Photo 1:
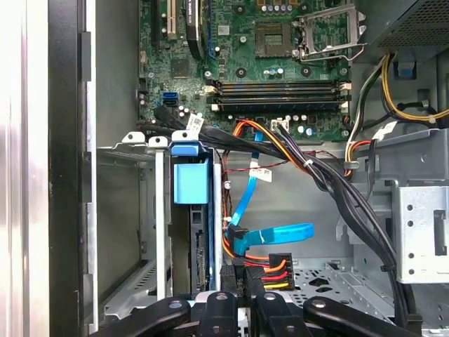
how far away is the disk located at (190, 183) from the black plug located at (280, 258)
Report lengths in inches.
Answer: 3.1 inches
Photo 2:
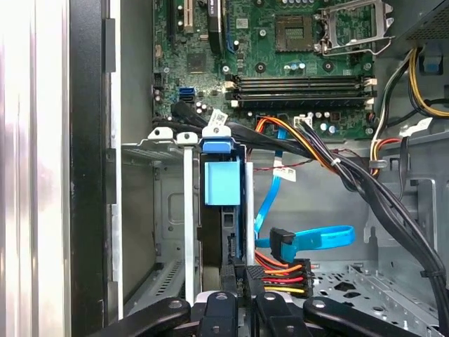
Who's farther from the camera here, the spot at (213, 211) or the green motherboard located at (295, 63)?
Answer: the green motherboard located at (295, 63)
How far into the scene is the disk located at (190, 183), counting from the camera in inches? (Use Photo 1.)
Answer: 7.1 inches
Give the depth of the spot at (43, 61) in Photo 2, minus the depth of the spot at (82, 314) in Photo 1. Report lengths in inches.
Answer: 6.5 inches
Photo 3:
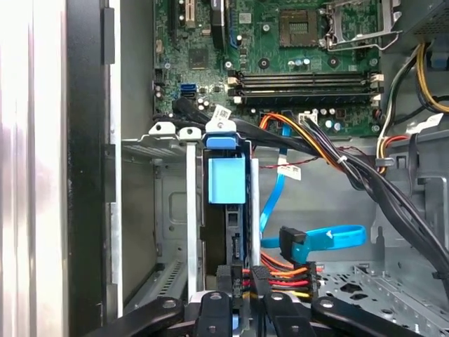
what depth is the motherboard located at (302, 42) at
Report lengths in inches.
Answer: 11.8 inches
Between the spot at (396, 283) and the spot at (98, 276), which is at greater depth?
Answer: the spot at (396, 283)
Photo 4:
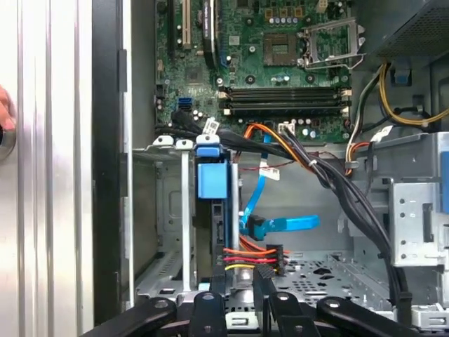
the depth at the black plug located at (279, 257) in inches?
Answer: 8.5 inches
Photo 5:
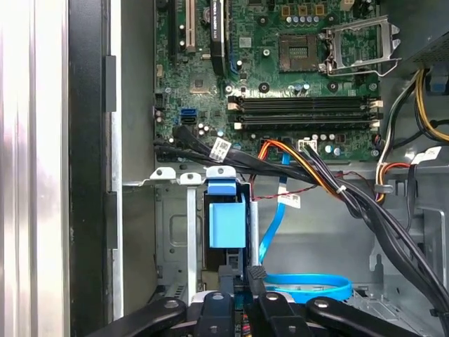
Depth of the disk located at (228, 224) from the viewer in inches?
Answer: 6.4 inches
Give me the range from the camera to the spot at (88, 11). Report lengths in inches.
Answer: 5.9 inches
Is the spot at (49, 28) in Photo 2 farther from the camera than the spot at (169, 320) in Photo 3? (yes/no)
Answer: yes
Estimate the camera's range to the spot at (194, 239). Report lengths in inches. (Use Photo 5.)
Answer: 6.5 inches
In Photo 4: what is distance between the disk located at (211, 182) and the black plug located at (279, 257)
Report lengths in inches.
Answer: 3.1 inches
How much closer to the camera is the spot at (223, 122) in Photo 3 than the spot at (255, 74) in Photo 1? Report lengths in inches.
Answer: 6.4 inches
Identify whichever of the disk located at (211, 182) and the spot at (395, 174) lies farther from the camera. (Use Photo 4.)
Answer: the spot at (395, 174)
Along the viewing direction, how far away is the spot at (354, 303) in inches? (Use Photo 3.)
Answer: 9.2 inches
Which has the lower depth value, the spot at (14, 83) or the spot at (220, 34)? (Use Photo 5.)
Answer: the spot at (220, 34)
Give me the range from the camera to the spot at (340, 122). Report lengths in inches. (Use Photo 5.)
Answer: 10.7 inches
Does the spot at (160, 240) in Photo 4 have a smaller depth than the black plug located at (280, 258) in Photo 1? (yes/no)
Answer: no
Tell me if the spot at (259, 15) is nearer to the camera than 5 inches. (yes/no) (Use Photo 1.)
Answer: no
